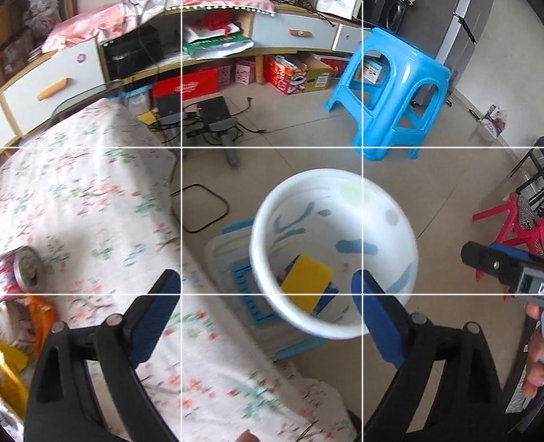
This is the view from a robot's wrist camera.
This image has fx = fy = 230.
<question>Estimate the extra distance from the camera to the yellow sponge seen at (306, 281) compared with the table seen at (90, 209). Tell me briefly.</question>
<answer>It's 6 inches deeper.</answer>
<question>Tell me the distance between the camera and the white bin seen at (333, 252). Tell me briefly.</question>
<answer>It's about 16 inches away.</answer>
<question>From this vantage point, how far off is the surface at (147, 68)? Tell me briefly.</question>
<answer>It's 21 inches away.</answer>
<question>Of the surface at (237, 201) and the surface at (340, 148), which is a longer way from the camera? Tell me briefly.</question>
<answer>Farther: the surface at (340, 148)</answer>
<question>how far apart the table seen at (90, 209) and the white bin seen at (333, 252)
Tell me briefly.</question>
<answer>Around 15 inches, point to point.</answer>
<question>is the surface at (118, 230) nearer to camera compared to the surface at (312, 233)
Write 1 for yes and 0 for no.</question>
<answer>1</answer>
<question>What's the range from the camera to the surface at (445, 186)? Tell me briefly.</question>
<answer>It's about 32 inches away.</answer>
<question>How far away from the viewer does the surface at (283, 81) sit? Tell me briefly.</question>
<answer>It's roughly 35 inches from the lens.</answer>
